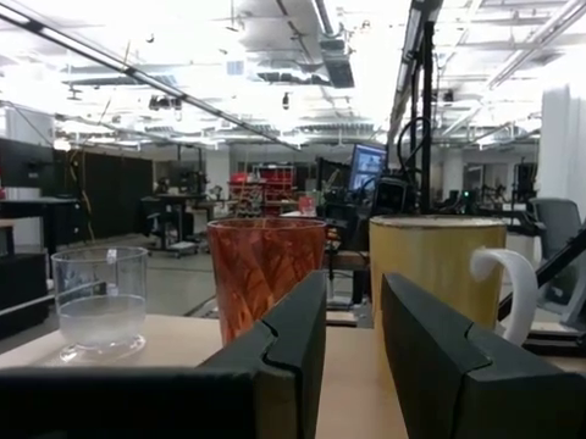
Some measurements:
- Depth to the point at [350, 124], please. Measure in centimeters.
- About 539.5 centimeters.
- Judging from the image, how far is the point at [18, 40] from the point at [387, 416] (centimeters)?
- About 527.1 centimeters.
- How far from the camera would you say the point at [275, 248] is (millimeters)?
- About 267 millimeters.
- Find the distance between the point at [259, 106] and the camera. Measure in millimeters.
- About 5381 millimeters.
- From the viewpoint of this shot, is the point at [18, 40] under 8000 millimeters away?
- Yes.
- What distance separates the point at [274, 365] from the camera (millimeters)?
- About 59 millimeters.
